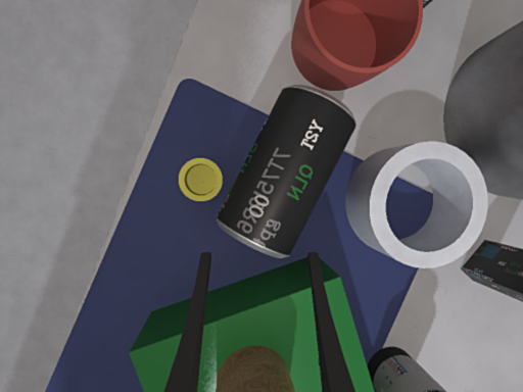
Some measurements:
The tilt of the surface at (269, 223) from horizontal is 1°.
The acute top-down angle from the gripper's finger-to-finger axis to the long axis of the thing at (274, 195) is 63°.
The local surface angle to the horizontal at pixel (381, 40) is 83°.
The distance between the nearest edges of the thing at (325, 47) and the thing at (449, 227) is 0.061 m.
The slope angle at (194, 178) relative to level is 0°.
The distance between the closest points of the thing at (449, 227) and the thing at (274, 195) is 0.031 m.
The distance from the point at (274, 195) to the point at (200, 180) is 0.083 m.
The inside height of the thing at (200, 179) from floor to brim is 0.012 m.
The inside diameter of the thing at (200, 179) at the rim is 0.027 m.
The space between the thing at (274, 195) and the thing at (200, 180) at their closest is 0.011 m.
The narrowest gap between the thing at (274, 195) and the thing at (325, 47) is 0.022 m.
